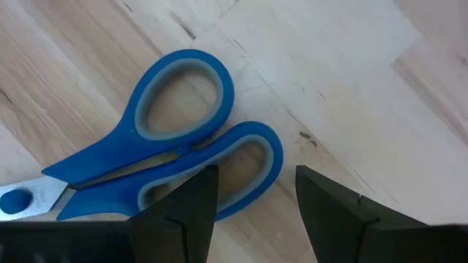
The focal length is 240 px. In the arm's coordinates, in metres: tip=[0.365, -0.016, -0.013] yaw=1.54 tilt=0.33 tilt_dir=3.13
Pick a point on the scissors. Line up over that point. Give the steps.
Scissors: pixel (130, 145)
Going straight down, the gripper lands at: (257, 173)
Offset right in the picture ≈ -0.056 m
Offset up in the picture ≈ 0.013 m
Picture right, in the arm's axes = (cos(yaw), sin(yaw)) = (cos(1.54), sin(1.54)) = (0.031, 1.000)
Picture up, in the arm's axes = (-sin(yaw), cos(yaw)) = (-1.000, 0.031)
Move = offset right * picture right + offset up * picture up = -0.056 * (0.031, 1.000) + 0.013 * (-1.000, 0.031) = (-0.015, -0.056) m
Goal = tip + move = (0.365, -0.016) + (-0.015, -0.056) = (0.350, -0.072) m
Distance to move = sqrt((-0.015)^2 + (-0.056)^2) = 0.058 m
Lined up already (within 0.02 m)? 0.058 >= 0.02, so no
